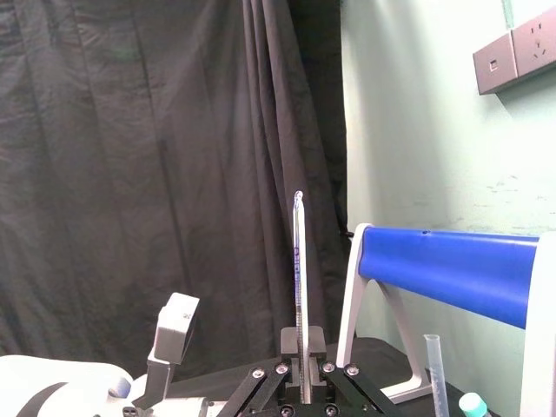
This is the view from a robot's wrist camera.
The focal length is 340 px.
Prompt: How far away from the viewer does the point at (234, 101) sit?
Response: Maybe 115.6 centimetres.

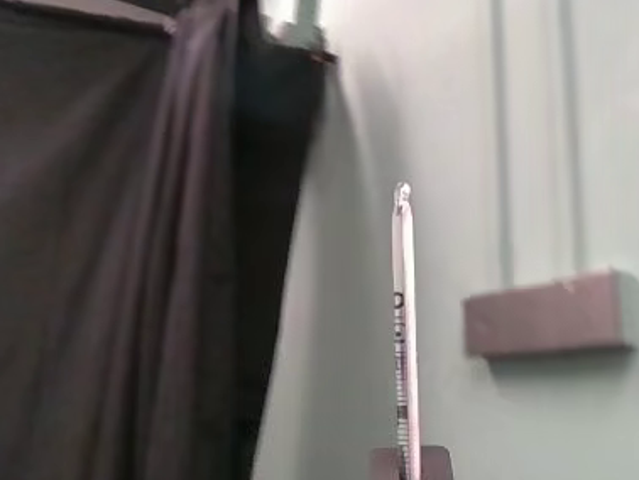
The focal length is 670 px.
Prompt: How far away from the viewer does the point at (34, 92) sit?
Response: Maybe 133.5 centimetres.

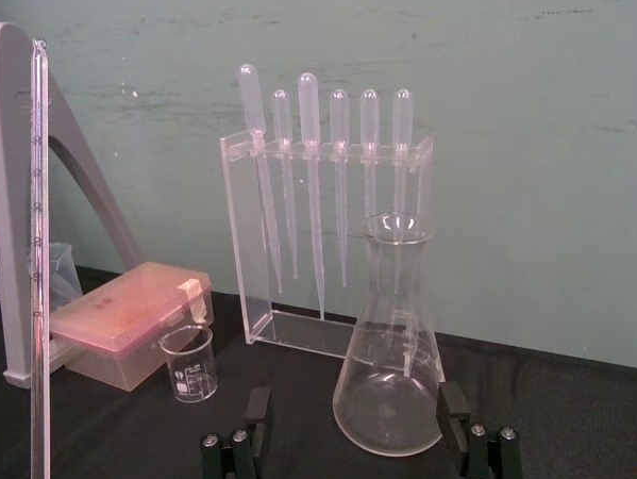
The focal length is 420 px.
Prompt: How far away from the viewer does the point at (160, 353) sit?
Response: Maybe 36.5 centimetres.

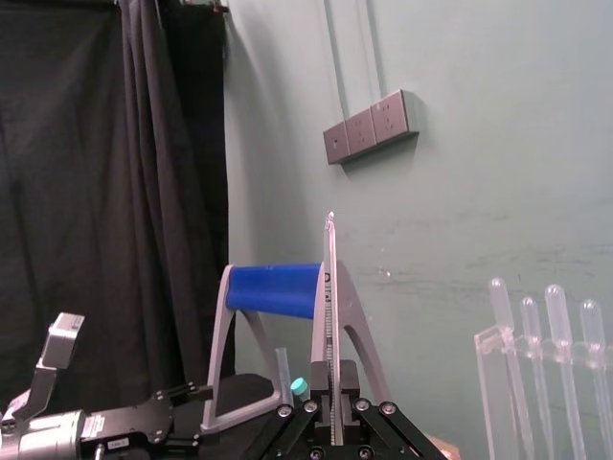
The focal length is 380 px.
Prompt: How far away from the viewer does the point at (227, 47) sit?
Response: Maybe 140.6 centimetres.

